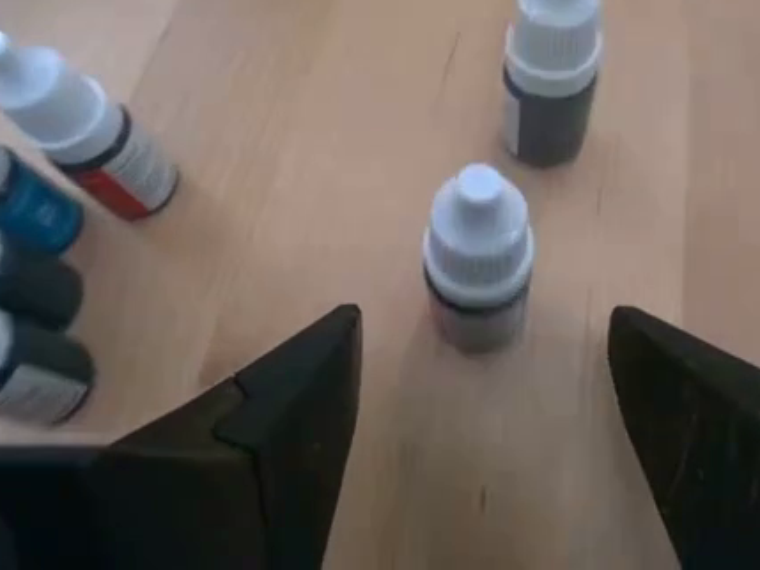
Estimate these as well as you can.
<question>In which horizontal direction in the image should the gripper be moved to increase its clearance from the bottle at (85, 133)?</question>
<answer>right</answer>
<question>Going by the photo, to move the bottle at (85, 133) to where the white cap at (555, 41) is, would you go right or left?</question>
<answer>right</answer>
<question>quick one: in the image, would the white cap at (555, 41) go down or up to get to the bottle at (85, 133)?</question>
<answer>down</answer>
